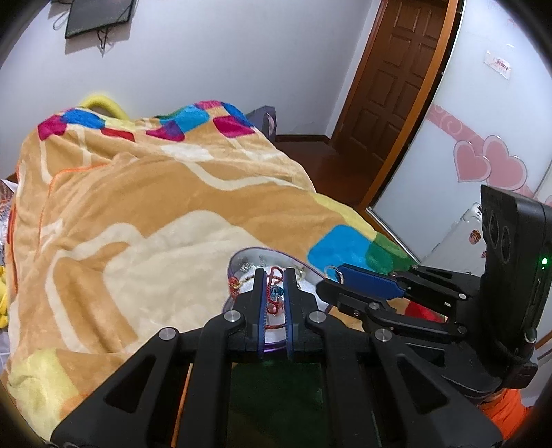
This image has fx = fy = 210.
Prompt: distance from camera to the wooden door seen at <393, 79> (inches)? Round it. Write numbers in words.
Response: Fifty-one inches.

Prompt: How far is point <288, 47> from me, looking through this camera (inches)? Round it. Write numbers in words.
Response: Forty-six inches.

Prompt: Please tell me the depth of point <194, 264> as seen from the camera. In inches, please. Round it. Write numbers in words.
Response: Eight inches.

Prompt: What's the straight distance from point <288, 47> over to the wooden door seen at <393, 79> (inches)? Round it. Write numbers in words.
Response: Thirty-six inches.

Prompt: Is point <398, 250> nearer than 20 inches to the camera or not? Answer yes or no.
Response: Yes.

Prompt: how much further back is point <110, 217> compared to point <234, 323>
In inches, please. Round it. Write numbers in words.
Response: Five inches.

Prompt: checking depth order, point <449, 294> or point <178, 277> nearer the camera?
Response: Point <449, 294>.

